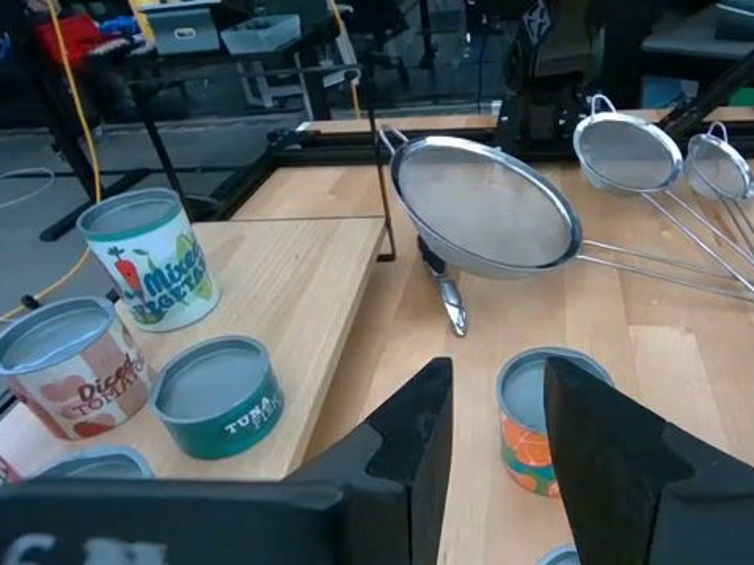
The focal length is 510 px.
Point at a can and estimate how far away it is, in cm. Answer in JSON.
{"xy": [135, 228], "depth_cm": 32.3}
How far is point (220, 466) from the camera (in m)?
0.271
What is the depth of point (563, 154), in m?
0.631
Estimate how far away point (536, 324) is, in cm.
40.7
